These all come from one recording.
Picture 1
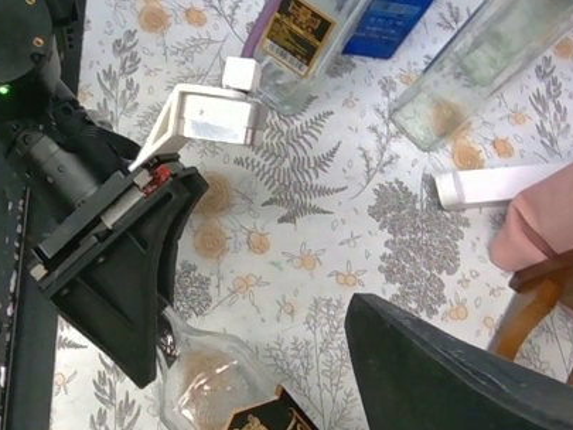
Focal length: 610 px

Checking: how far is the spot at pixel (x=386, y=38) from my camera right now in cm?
56.8 centimetres
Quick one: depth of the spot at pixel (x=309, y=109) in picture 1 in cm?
55.8 centimetres
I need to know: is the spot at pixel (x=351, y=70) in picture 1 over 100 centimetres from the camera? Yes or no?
No
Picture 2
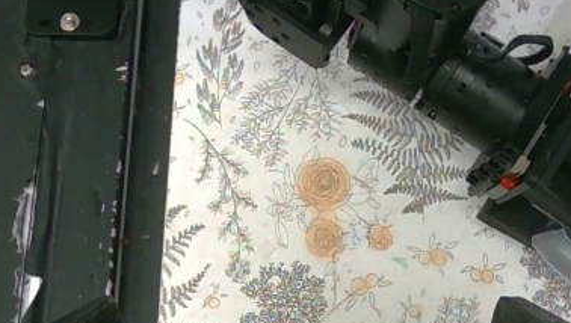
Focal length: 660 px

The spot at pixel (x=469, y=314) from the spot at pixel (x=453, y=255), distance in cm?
4.3 centimetres
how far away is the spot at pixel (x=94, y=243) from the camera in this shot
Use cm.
46.8 centimetres
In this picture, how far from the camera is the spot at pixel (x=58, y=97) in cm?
50.7 centimetres
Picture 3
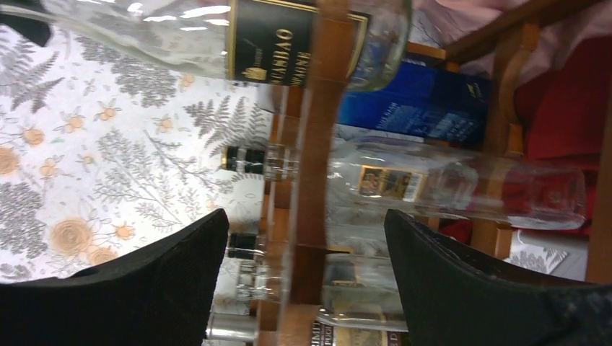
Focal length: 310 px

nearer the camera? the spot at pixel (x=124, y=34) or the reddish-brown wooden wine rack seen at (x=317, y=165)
The reddish-brown wooden wine rack seen at (x=317, y=165)
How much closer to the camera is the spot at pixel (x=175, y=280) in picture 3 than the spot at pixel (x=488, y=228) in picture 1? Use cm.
47.6 centimetres
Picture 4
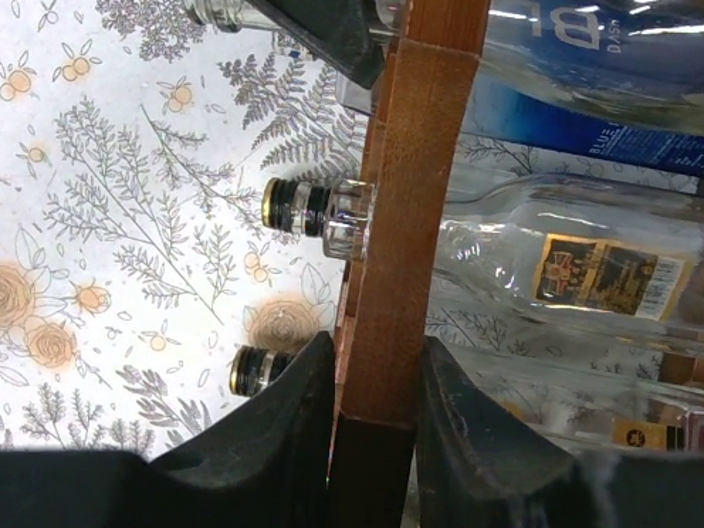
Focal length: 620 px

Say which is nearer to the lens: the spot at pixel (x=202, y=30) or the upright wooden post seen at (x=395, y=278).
The upright wooden post seen at (x=395, y=278)
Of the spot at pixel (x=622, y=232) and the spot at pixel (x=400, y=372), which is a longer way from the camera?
The spot at pixel (x=622, y=232)
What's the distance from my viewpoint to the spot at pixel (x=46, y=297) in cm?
37.9 centimetres
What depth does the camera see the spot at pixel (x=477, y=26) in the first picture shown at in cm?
46.5 centimetres
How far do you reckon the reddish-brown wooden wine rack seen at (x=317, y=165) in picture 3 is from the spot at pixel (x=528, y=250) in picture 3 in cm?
48.3 centimetres
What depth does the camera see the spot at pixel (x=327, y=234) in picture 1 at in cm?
52.1 centimetres
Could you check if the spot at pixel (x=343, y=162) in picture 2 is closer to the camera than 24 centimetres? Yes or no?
No
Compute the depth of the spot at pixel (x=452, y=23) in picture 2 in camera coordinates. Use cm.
31.9 centimetres
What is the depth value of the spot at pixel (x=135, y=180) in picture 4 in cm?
37.4 centimetres
